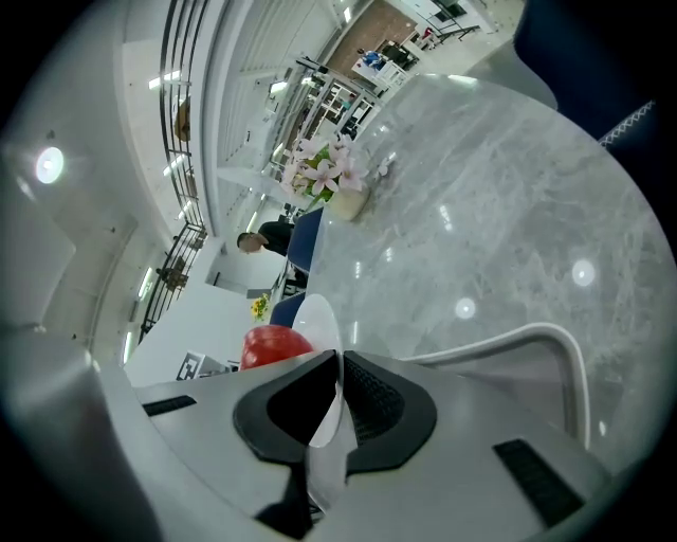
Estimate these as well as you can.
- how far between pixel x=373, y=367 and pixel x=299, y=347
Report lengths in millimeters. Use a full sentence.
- Pixel x=373, y=367 and pixel x=299, y=347 sit about 80 mm from each other.
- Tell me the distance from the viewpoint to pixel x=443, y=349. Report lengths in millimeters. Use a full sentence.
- The image puts pixel x=443, y=349 at a depth of 125 mm.
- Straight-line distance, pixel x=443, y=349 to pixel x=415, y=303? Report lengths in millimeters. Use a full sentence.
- In the real scene, pixel x=443, y=349 and pixel x=415, y=303 are separated by 60 mm, point to point.
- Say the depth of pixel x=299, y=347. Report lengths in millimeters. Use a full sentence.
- In this image, the depth of pixel x=299, y=347 is roughly 137 mm.
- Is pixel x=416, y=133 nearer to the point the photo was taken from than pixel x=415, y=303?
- no
